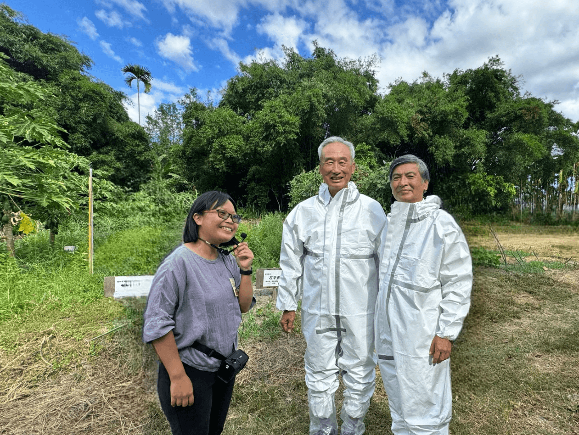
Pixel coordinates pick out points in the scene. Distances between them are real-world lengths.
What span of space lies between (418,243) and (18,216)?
17.5 ft

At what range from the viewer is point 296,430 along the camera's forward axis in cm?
231

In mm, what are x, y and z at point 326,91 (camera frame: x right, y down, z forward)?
(1519, -5052, 13162)

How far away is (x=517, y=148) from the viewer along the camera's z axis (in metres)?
13.5

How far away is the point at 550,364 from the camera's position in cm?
311

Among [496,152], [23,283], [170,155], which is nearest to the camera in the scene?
[23,283]

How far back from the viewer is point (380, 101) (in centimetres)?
1451

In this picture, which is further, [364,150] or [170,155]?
[170,155]

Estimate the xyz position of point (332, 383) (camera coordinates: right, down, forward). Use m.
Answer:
(0.27, 1.00, 1.95)

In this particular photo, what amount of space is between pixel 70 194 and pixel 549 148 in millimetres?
19879

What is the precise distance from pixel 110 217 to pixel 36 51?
12121 millimetres

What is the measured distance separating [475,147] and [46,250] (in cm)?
1391

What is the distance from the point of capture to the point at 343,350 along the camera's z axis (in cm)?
191

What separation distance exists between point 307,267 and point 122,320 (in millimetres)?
2332

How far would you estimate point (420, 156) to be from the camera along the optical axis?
45.6ft

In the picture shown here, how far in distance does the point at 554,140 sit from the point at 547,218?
6.45m

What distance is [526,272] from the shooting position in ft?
20.9

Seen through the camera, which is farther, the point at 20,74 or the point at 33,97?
the point at 20,74

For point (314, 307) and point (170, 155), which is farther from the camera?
point (170, 155)

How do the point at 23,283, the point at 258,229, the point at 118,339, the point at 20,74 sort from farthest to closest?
the point at 20,74 → the point at 258,229 → the point at 23,283 → the point at 118,339

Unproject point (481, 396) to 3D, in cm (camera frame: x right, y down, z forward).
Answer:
(163, 152, 263)

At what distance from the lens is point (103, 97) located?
1547 cm

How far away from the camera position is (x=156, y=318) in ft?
4.03
